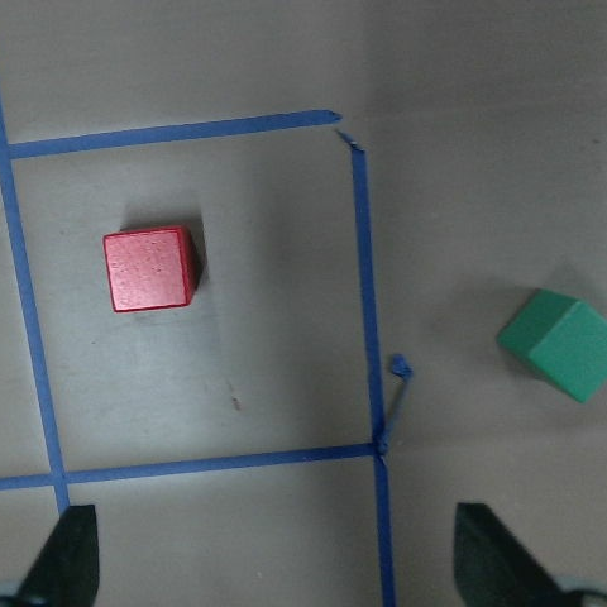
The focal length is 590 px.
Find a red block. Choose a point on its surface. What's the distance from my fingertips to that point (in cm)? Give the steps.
Where the fingertips would meet: pixel (280, 516), depth ≈ 16.0 cm
Red block: pixel (151, 262), depth ≈ 36.0 cm
Ahead = object depth - fingertip depth = 36.0 - 16.0 = 20.0 cm
Right of the fingertips ≈ -6.4 cm
Down from the fingertips ≈ -8.4 cm
Distance = √(ahead² + right² + down²) = √(20.0² + (-6.4)² + (-8.4)²) = 22.6 cm
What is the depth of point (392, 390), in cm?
42.4
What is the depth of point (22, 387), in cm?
42.5
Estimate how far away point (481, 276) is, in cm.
41.0
